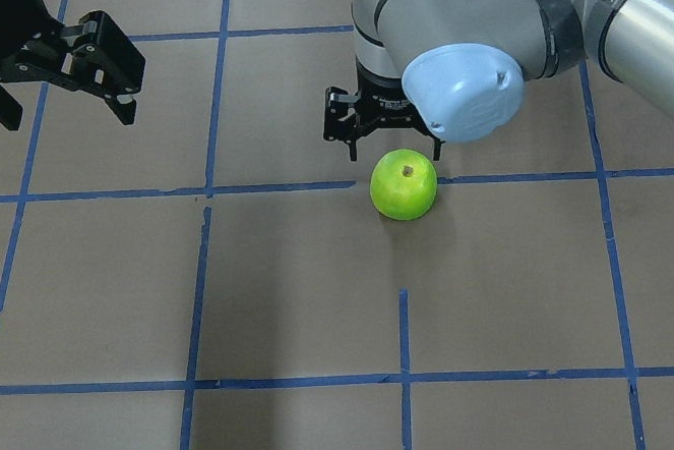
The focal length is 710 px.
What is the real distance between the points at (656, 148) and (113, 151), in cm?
69.5
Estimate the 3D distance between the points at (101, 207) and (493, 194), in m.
0.49
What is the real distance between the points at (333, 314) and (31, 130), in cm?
48.4
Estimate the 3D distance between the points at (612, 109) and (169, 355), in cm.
62.0
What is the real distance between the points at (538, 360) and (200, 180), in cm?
46.6
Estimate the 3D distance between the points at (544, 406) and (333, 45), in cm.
53.9
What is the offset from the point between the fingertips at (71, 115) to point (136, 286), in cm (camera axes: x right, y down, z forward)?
-5.4, 17.1, 29.7
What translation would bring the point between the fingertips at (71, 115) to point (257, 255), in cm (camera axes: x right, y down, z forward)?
8.8, 13.4, 30.9
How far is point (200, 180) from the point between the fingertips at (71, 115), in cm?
35.6
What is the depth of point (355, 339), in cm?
80.4
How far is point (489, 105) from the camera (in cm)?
49.1
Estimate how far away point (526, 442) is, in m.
0.75
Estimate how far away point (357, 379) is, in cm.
79.0
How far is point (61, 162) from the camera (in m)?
0.93
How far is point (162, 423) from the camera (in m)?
0.78
